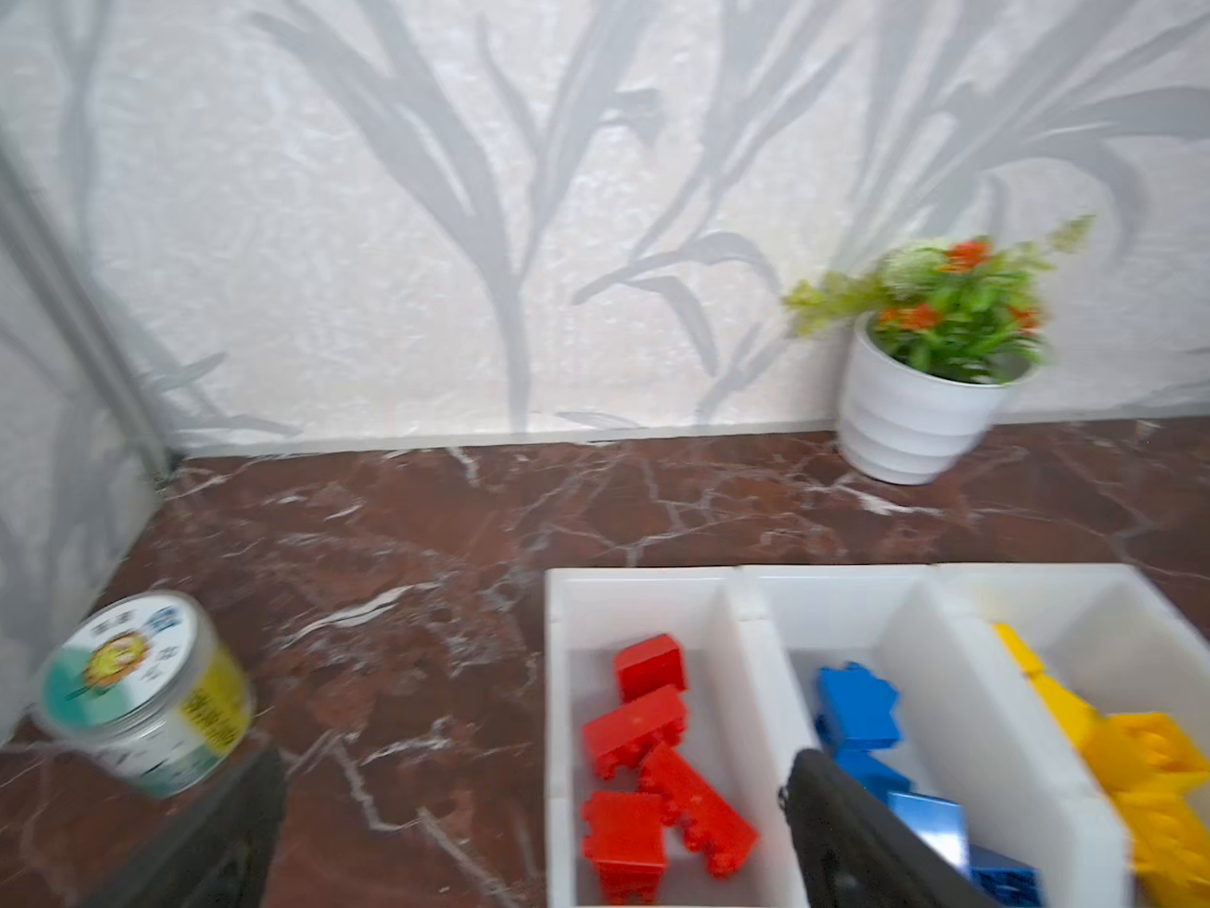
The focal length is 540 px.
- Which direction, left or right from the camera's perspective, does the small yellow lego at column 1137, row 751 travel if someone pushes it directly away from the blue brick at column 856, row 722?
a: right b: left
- a
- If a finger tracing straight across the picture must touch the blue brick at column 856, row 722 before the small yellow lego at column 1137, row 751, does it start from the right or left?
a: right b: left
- b
